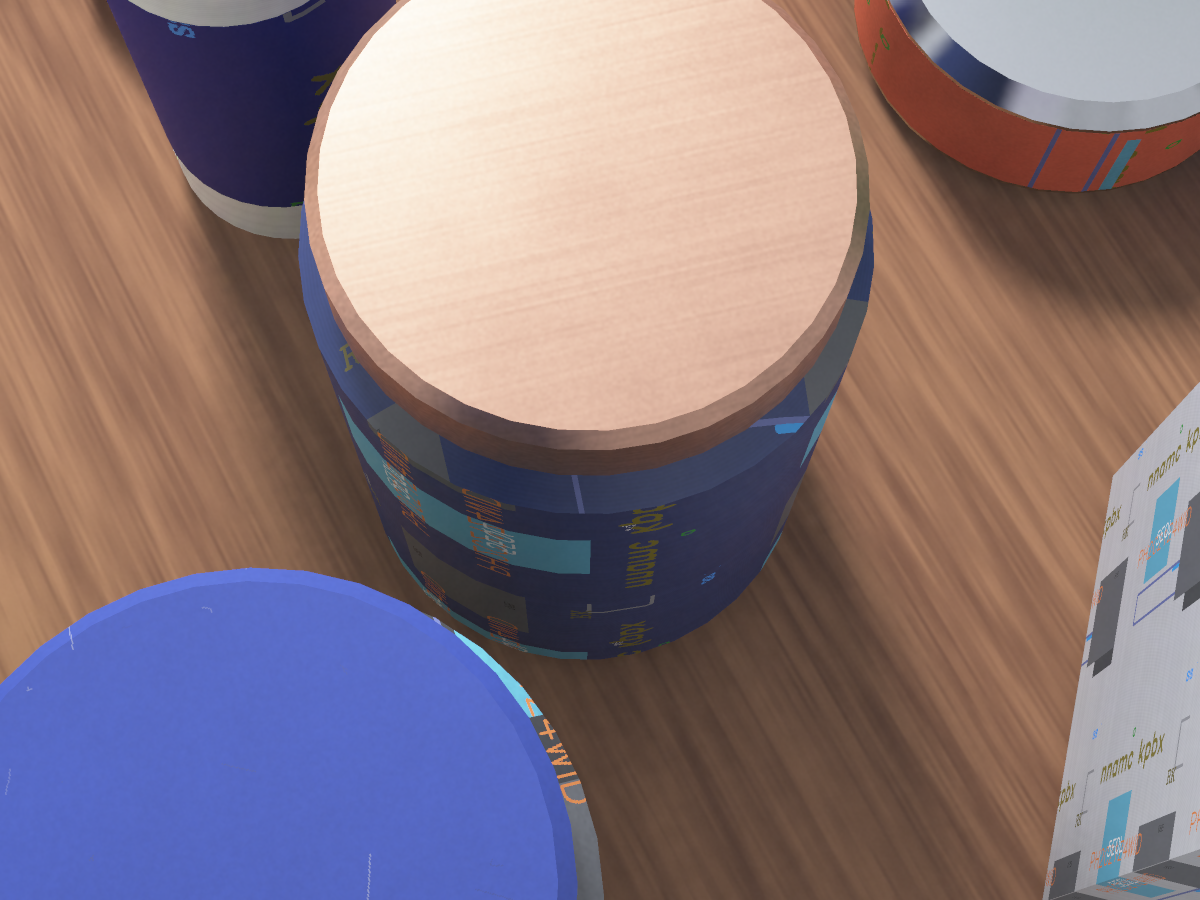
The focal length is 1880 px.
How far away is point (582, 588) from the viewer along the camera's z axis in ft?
0.976

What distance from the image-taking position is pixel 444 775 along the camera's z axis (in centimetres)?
19.8

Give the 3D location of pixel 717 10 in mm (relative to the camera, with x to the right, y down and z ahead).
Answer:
(16, -60, 258)

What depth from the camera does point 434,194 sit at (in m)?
0.249

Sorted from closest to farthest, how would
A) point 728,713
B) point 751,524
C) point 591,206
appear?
1. point 591,206
2. point 751,524
3. point 728,713

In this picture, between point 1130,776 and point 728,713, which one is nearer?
point 1130,776

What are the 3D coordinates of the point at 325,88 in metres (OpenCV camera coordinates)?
(-0.048, -0.064, 0.331)

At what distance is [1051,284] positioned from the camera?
38.1 centimetres

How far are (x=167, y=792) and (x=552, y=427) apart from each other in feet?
0.228

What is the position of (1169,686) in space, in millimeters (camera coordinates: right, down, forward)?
(88, 37, 291)

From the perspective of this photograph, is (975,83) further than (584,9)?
Yes

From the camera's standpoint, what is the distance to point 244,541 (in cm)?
36.2

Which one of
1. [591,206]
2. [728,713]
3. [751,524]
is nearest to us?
[591,206]

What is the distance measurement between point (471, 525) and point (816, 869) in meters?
0.112

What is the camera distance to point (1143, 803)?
29.0cm

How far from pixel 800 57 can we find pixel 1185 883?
0.450 ft

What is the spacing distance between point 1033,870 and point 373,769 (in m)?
0.185

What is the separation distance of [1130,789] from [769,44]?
5.22 inches

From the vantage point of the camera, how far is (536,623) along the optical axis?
0.325 m

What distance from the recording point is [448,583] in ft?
1.063

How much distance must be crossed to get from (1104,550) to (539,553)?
0.436 ft

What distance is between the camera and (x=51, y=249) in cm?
38.1
